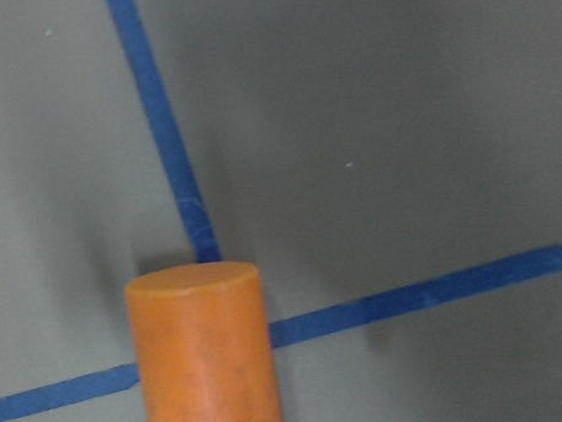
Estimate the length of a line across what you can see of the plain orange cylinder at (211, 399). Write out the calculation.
True span ≈ 4.3 cm
Opposite edges: (147, 410), (276, 388)
Span in pixels = √((276 - 147)² + (410 - 388)²) = 131 px
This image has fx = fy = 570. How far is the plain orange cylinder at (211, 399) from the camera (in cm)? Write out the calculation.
Distance = focal length · true span / span in pixels = 570 · 4.3 / 131 = 18.7 cm
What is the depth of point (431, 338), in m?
0.211
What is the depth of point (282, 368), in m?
0.219
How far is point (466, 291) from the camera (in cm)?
20.8
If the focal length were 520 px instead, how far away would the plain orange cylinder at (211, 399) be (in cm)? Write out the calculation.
Distance = focal length · true span / span in pixels = 520 · 4.3 / 131 = 17.1 cm
